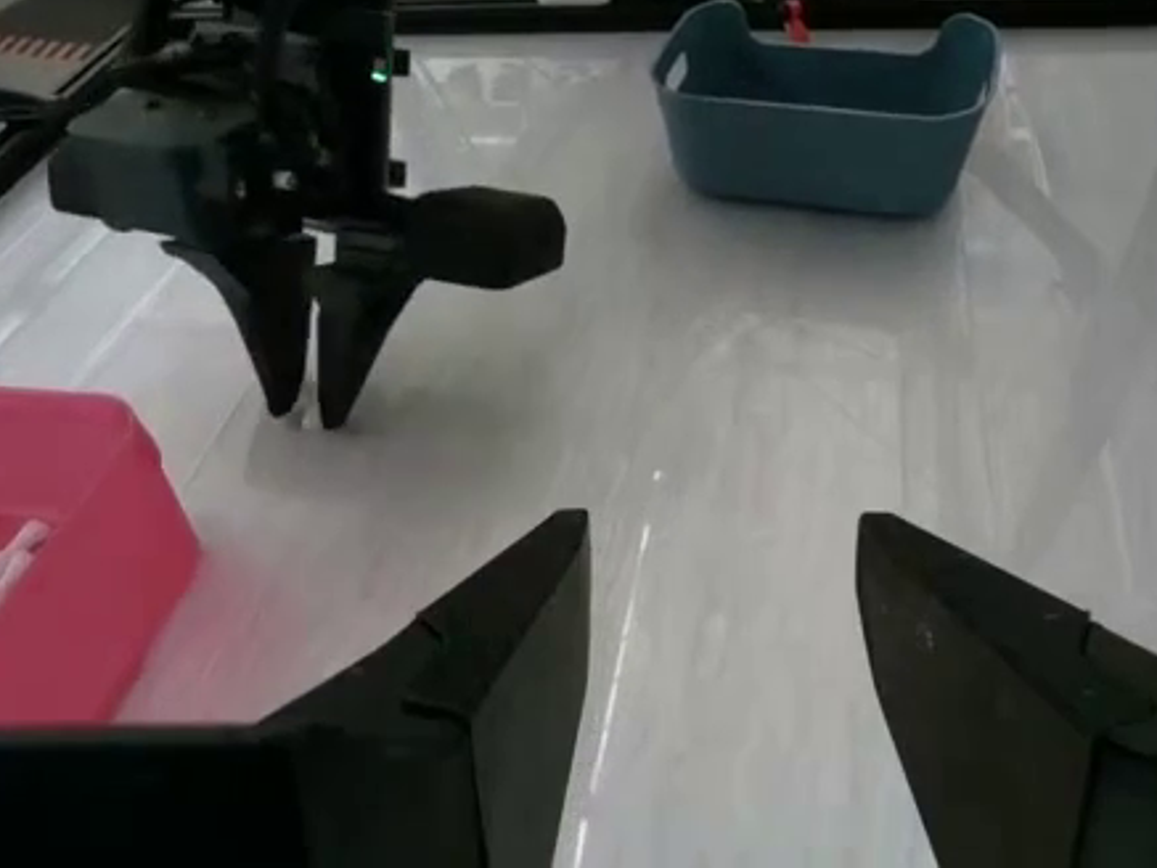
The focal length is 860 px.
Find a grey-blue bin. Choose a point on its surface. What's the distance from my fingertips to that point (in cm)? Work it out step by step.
Where the fingertips would meet: at (727, 549), depth ≈ 11.0 cm
Grey-blue bin: at (827, 128), depth ≈ 37.0 cm
Forward = object depth − fingertip depth = 37.0 − 11.0 = 26.0 cm
Right of the fingertips ≈ 6.7 cm
Down from the fingertips ≈ -13.6 cm
Straight-line distance = √(forward² + right² + down²) = √(26.0² + 6.7² + (-13.6)²) = 30.1 cm
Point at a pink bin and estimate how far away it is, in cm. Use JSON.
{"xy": [19, 456], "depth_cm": 29.8}
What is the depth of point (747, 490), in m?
0.309
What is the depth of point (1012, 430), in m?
0.318
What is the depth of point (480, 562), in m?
0.298
